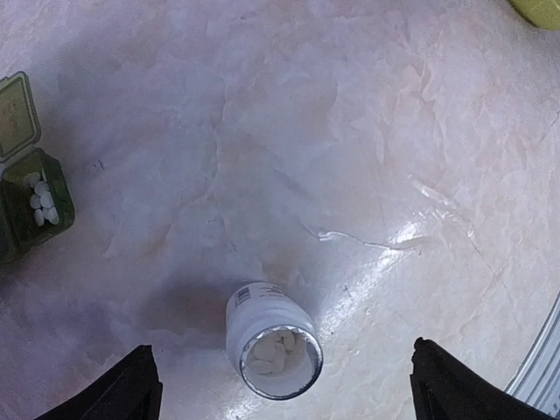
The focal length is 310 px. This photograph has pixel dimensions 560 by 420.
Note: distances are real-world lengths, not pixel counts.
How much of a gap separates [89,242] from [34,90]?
0.095 meters

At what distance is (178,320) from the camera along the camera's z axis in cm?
13.2

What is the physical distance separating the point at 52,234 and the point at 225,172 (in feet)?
0.277

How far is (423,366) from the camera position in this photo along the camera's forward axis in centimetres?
8.4

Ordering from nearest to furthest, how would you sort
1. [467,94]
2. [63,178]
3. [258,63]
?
[63,178]
[258,63]
[467,94]

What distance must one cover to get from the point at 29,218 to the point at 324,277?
0.148 meters

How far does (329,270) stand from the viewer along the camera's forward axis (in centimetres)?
14.7

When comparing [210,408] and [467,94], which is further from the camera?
[467,94]

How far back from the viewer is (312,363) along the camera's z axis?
0.284 ft

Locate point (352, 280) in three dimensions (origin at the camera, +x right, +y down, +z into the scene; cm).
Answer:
(3.5, 3.5, 14.9)

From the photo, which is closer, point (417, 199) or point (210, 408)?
point (210, 408)

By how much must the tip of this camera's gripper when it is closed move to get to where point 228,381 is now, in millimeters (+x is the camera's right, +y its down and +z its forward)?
(-27, 33, 40)

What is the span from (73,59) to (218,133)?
98mm

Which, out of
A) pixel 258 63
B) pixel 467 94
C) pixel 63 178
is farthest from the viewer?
pixel 467 94

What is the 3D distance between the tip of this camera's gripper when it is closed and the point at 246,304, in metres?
0.028

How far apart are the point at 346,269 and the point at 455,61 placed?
163mm

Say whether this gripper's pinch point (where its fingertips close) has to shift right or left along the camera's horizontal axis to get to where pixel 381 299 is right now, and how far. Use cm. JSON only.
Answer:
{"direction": "right", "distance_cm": 5.1}

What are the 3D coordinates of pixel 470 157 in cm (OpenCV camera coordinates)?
(12.0, -3.4, 17.0)

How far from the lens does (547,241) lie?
18.2 cm

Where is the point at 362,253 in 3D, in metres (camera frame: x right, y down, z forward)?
(0.041, 0.022, 0.151)

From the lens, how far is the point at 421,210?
0.522 ft

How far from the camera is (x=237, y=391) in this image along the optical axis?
134 millimetres

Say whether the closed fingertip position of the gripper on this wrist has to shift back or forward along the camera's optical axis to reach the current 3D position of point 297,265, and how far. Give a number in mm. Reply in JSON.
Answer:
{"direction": "forward", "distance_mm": 50}

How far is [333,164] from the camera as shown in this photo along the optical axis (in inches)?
5.97

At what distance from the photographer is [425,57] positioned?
17.0 centimetres

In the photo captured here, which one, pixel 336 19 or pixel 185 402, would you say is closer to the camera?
pixel 185 402

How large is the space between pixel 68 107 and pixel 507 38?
0.335 m
